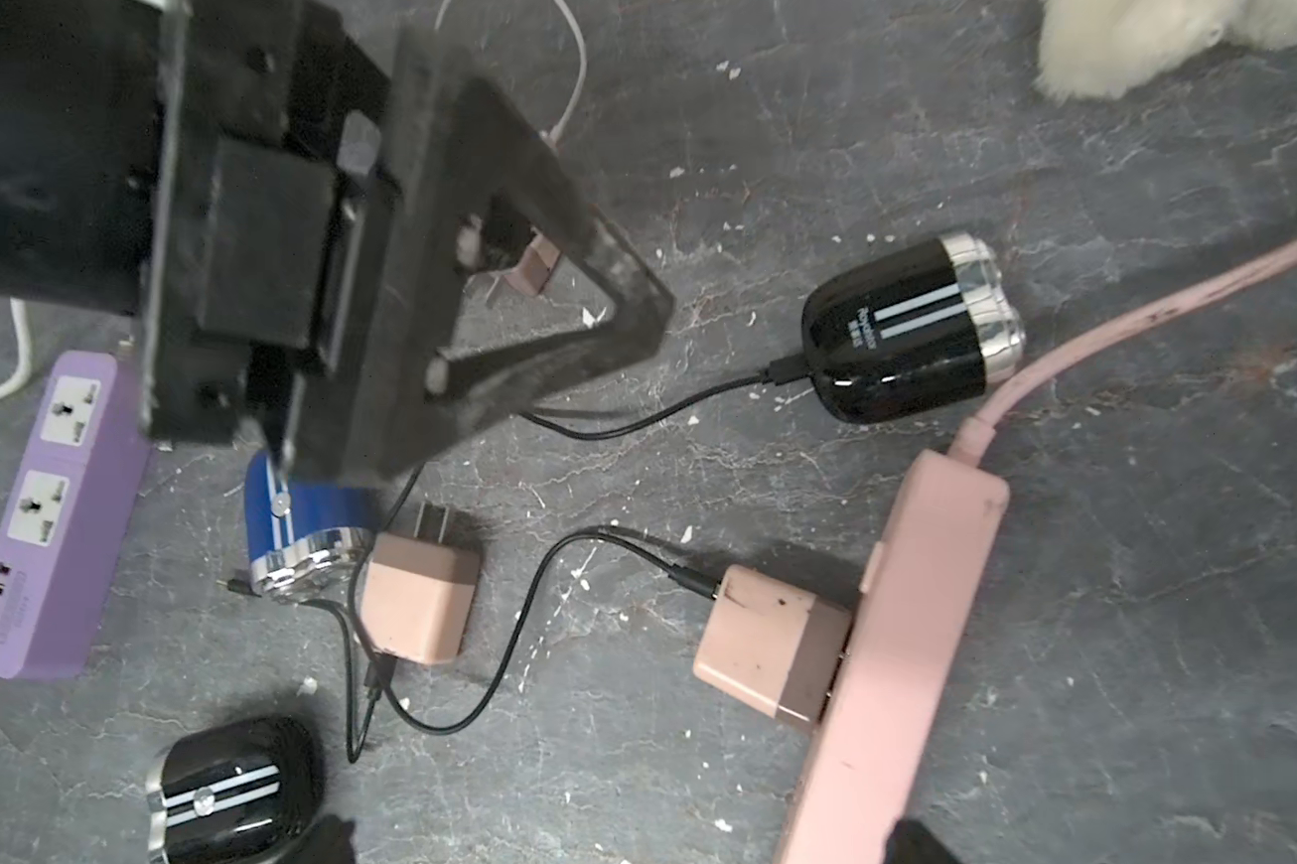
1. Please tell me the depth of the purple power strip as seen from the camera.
0.327 m.
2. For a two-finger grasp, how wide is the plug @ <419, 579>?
0.046 m.
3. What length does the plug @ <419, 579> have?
0.066 m.
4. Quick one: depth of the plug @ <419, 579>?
0.273 m.
